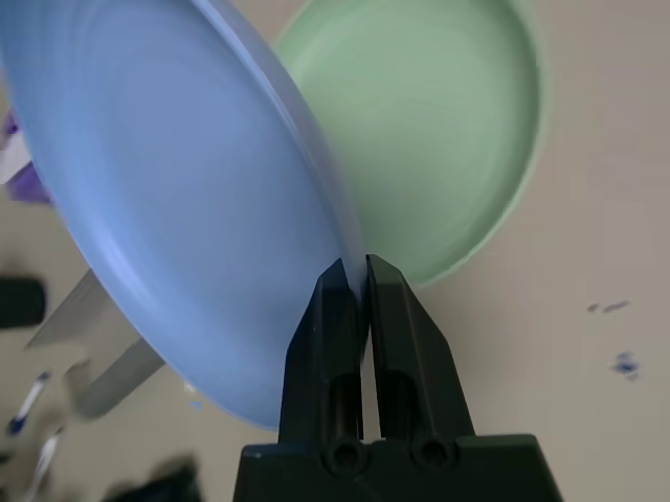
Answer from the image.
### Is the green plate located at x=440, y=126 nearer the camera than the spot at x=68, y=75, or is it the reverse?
That would be the spot at x=68, y=75.

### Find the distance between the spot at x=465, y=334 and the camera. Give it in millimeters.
214 millimeters or so.

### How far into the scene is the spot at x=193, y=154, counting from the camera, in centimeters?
About 15.3 centimeters.

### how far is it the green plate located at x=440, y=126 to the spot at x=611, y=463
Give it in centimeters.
Roughly 17.9 centimeters.

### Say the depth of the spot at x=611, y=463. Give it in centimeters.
Close to 17.5 centimeters.

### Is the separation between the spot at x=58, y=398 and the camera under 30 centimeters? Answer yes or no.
no

